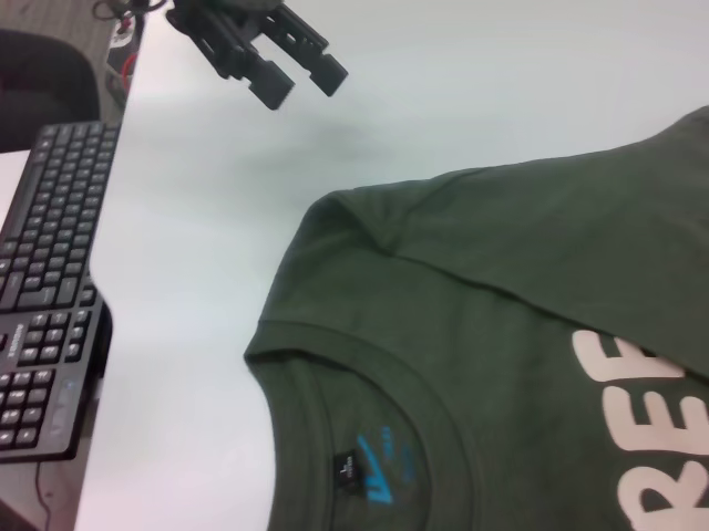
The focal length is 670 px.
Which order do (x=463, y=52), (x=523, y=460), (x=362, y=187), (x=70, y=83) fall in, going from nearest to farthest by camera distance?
(x=523, y=460) < (x=362, y=187) < (x=463, y=52) < (x=70, y=83)

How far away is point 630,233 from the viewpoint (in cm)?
40.9

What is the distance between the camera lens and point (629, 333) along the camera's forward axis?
1.197 feet

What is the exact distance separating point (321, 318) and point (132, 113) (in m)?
0.253

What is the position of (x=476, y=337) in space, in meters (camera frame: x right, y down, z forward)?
(0.064, 0.039, 0.372)

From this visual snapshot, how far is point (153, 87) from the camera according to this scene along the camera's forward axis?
0.540 metres

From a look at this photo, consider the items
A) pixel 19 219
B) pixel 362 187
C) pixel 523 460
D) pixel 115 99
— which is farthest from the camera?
pixel 115 99

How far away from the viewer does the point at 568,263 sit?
39.8cm

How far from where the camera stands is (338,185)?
458 millimetres

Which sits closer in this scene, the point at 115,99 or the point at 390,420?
the point at 390,420

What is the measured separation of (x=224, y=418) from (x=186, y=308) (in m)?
0.079

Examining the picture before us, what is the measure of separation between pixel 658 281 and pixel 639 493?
13.1 centimetres

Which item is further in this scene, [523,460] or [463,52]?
[463,52]

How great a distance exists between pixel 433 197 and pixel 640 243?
0.415ft

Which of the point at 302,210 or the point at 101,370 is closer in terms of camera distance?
the point at 302,210

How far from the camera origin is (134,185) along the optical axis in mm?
470

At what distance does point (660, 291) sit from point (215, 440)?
258 millimetres

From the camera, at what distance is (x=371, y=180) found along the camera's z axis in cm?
45.9

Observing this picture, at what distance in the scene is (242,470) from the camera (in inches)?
13.26

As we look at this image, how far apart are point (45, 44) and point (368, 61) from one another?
71.2 cm

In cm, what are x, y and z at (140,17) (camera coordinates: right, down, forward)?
(-48.8, -55.3, 149.7)

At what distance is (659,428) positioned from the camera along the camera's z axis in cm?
32.9

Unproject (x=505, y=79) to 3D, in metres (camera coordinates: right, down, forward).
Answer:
(0.111, -0.145, 0.519)
